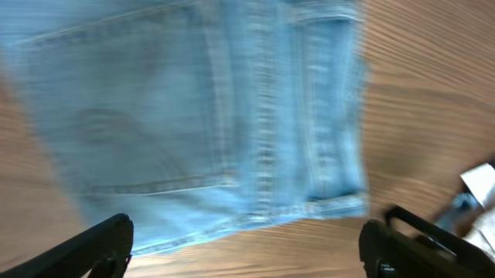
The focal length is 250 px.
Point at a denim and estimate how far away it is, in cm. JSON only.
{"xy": [189, 97], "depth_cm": 23.1}
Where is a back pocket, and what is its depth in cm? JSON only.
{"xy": [128, 92], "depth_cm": 21.7}
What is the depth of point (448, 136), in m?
0.323
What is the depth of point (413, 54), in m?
0.266
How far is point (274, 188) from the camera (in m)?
0.291
